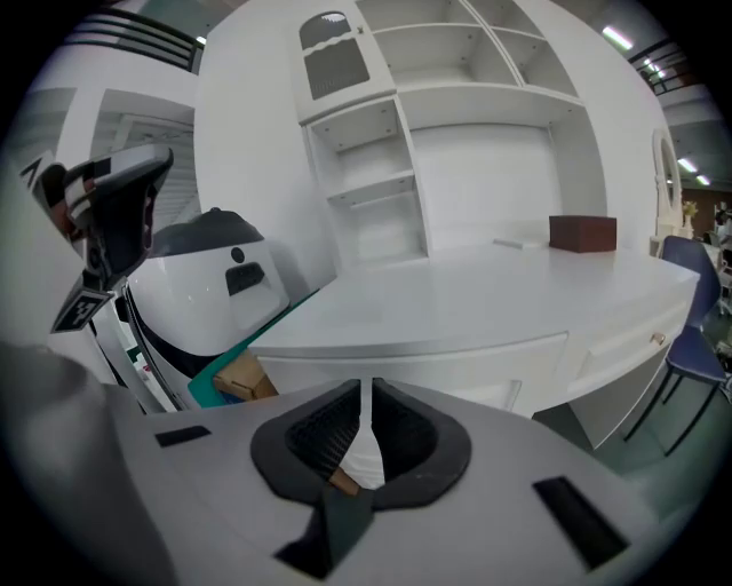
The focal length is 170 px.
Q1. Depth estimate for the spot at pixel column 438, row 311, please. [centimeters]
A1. ~19.2 centimeters

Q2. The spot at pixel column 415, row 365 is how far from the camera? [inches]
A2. ~6.1 inches

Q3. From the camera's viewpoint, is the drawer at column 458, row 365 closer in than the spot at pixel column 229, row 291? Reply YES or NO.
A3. YES

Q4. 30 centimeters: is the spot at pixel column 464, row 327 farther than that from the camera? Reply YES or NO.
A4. NO

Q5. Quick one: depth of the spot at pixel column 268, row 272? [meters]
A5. ~0.597 meters

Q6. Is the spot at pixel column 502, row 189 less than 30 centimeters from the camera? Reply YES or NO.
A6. NO

